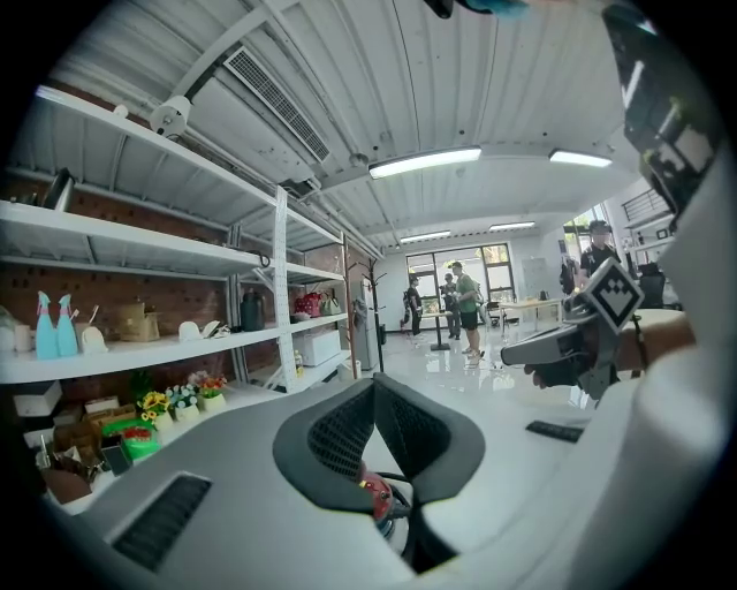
In terms of distance to the camera, which is greater: pixel <335, 148> or pixel <370, 370>?
pixel <370, 370>
From where the camera stands, is pixel <235, 166> or pixel <471, 158> closer?
pixel <235, 166>
Judging from the image, how far is pixel <335, 148> from pixel <266, 375>? Measure in m. Digits only.
2.41
Determine whether pixel <221, 212> is positioned at a distance of less than 0.6 m from the camera. Answer yes or no.
No
What is the depth value of pixel <266, 375>? Measure in m. Digits only.
1.26
Determine the distance from pixel <370, 370> to pixel <341, 369>. Measure in m. Digits only.
0.87
